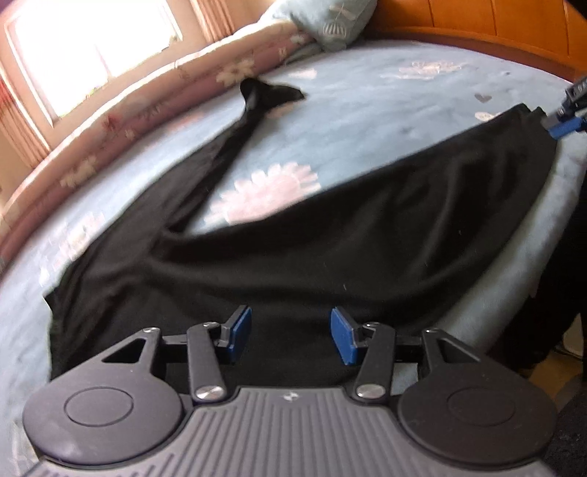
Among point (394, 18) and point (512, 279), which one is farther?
point (394, 18)

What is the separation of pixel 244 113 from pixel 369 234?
0.373m

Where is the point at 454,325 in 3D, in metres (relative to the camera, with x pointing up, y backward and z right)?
(-0.055, -0.147, 0.106)

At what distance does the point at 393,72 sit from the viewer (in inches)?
20.13

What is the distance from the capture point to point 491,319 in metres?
0.139

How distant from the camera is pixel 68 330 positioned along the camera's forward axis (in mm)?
244

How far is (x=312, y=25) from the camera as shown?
0.812 meters

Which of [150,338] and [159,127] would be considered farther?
[159,127]

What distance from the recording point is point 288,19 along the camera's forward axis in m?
0.858

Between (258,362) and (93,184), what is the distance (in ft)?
2.688

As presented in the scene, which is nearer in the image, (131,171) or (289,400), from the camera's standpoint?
(289,400)

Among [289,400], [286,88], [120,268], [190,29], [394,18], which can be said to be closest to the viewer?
[289,400]

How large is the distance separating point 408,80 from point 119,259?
2.009 ft

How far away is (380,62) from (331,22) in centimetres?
38.1

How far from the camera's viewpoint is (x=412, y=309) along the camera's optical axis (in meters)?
0.166

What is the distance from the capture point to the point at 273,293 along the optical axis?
20.6 centimetres

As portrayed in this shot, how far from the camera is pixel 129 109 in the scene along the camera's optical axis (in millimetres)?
742

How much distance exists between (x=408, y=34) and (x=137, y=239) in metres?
1.088

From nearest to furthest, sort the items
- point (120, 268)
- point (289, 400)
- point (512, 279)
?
point (289, 400), point (512, 279), point (120, 268)

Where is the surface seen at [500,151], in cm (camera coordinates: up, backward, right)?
(10.5, -23.4, 24.6)

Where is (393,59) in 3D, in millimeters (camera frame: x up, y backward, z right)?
(506, -593, 285)

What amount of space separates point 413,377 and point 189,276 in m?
0.207

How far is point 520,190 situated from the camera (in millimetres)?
194
